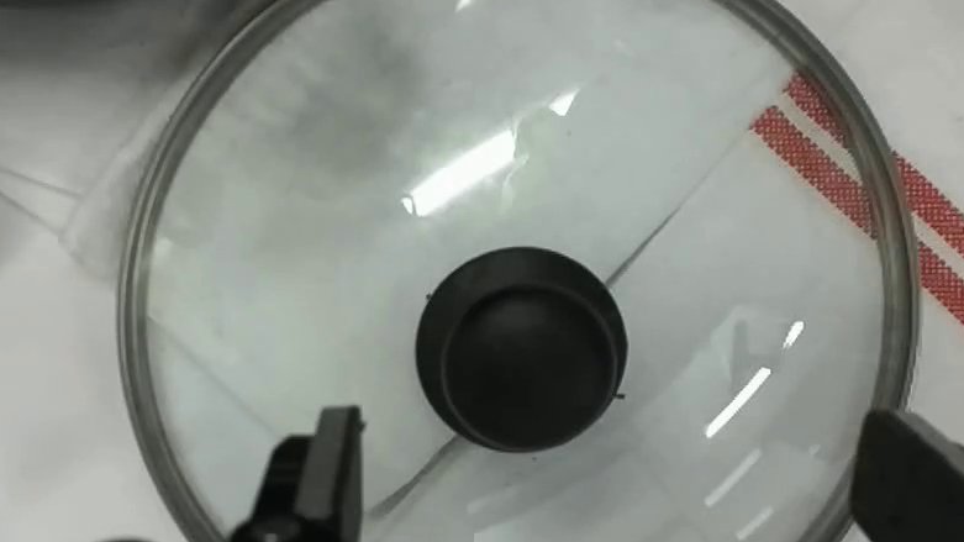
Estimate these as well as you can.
From this view, does the dark knob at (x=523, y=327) appear wider than 10 cm? Return a boolean.
Answer: false
Which way in the image, up or down, should the robot move the dark knob to put it at the lid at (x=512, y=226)?
Answer: up
